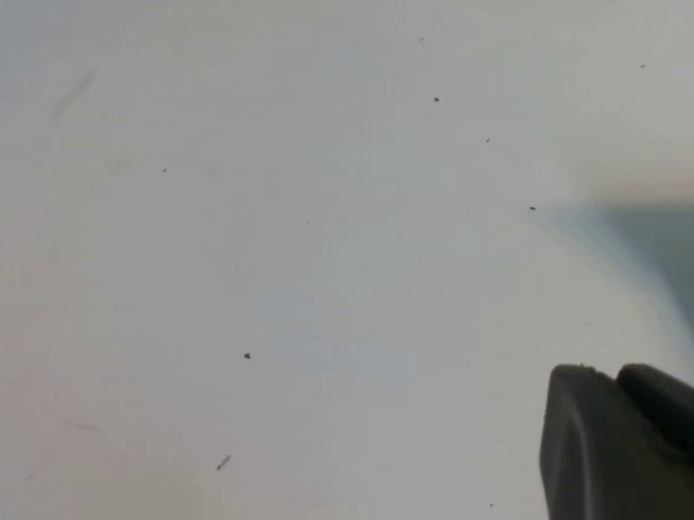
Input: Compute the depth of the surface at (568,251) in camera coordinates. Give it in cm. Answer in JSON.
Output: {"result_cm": 32.2}
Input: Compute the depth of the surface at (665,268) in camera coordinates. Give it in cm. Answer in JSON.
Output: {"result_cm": 31.1}
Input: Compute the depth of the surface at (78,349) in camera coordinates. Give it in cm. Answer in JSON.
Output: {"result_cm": 30.5}
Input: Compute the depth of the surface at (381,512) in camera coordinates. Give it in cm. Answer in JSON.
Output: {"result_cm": 24.2}
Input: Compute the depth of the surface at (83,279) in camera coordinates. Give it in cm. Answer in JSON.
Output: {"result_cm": 33.7}
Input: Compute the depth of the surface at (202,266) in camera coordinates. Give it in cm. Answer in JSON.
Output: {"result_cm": 33.6}
